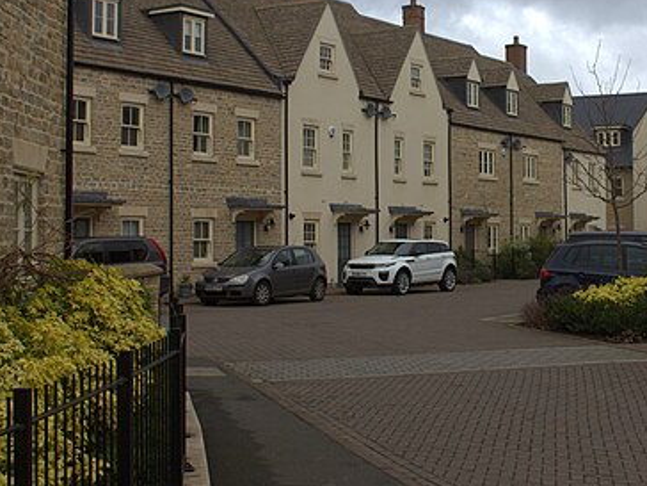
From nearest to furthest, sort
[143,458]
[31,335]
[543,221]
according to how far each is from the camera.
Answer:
[143,458], [31,335], [543,221]

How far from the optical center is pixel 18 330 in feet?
32.0

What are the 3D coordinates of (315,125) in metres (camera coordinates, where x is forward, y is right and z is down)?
(38.67, -0.26, -3.94)

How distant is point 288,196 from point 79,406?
103 ft

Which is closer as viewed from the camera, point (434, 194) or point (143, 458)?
point (143, 458)

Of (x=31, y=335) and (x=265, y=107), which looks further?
(x=265, y=107)

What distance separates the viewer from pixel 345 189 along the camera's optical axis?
40.0m

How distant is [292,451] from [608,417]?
3562 millimetres

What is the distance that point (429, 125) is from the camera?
44768mm

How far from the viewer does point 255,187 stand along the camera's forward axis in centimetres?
3591

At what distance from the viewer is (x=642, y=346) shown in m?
19.2

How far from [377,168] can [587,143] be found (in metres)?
20.2

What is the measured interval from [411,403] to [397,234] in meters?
29.8

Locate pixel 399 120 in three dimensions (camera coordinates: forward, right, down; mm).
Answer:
(43015, 2825, -4608)

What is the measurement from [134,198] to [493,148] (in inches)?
842

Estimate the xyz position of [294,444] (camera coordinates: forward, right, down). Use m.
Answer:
(11.29, -0.26, 1.92)

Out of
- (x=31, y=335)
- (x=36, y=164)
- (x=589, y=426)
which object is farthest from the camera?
(x=36, y=164)

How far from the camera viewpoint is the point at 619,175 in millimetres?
64572

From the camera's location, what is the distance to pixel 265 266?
31.2 meters

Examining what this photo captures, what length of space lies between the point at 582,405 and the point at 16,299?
6187mm

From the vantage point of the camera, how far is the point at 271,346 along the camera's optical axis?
20471 millimetres

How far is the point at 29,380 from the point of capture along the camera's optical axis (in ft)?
23.0

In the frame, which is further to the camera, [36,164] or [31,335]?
[36,164]
